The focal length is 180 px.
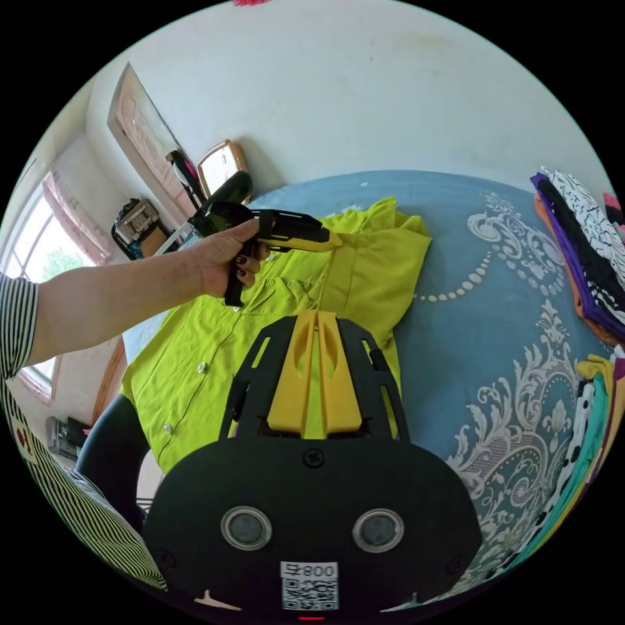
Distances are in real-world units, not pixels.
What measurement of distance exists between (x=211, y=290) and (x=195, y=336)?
0.753ft

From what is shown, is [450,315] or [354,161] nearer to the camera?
[450,315]

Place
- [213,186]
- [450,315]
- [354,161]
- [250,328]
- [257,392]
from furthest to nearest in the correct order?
1. [213,186]
2. [354,161]
3. [250,328]
4. [450,315]
5. [257,392]

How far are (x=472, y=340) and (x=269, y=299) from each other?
0.313 meters

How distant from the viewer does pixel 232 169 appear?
2.208 feet

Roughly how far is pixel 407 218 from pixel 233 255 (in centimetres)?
30.7

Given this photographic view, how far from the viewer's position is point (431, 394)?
0.511 ft

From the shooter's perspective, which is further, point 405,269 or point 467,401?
point 405,269

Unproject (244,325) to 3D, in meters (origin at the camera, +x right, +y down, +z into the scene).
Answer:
(-0.123, 0.014, 0.304)

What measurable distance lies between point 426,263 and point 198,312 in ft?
1.607

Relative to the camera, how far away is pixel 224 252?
0.563ft

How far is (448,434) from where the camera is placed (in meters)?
0.127

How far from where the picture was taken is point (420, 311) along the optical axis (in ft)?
0.688

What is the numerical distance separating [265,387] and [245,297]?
0.310 meters

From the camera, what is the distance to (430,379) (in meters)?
0.165

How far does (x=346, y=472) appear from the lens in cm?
4.0

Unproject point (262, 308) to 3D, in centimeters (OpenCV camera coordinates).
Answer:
(-9.2, -1.5, 31.0)

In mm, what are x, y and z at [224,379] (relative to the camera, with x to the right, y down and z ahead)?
(-143, 96, 256)

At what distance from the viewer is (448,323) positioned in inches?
7.36

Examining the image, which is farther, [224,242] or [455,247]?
[455,247]

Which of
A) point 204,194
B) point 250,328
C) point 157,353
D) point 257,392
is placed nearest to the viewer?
point 257,392

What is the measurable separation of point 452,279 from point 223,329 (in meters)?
0.393

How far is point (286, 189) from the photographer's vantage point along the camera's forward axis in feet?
2.264
